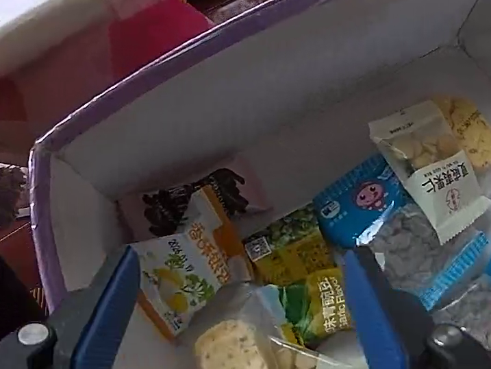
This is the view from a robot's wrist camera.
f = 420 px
Question: To get the blue packet seen at [355, 204] more centred, should the arm rotate the camera a bit right?
Answer: yes

Question: In a vertically flipped version of this photo, is the blue packet seen at [355, 204] on the left or right?
Answer: right

